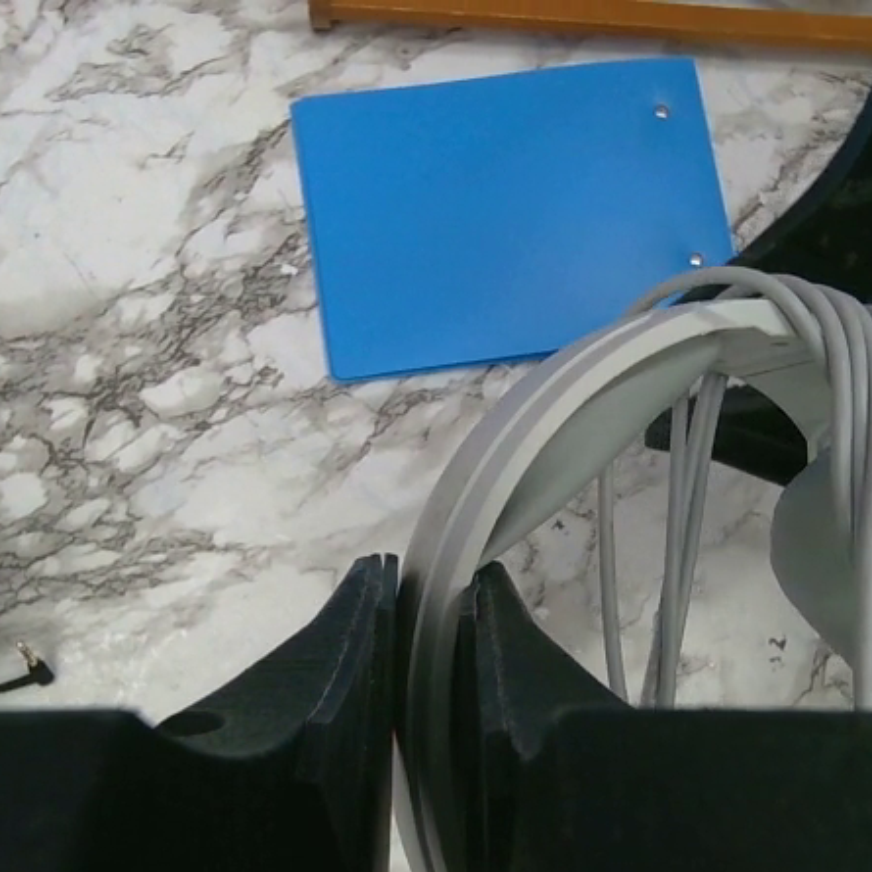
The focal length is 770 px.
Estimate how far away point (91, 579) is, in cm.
36.7
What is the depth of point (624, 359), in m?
0.138
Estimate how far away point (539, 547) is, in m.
0.404
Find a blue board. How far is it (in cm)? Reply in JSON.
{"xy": [492, 216], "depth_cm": 41.4}
